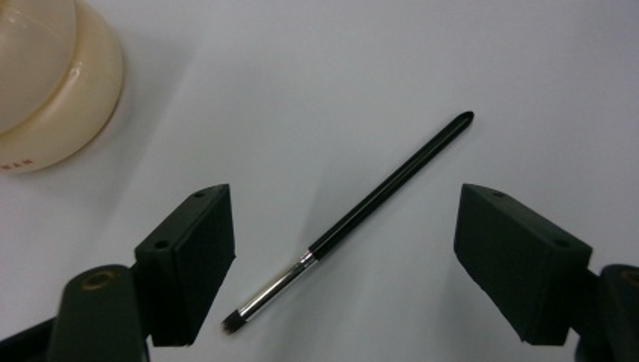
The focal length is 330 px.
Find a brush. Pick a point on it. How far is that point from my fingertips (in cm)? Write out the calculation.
Where the fingertips would meet: at (347, 203), depth: about 11.4 cm
Brush: at (354, 220), depth: about 14.9 cm
Forward = object depth - fingertip depth = 14.9 - 11.4 = 3.5 cm
Right of the fingertips: about 0.7 cm
Down from the fingertips: about 1.1 cm
Straight-line distance = sqrt(forward^2 + right^2 + down^2) = sqrt(3.5^2 + 0.7^2 + 1.1^2) = 3.7 cm
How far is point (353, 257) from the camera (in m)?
0.148
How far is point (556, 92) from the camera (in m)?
0.164
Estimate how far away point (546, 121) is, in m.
0.161
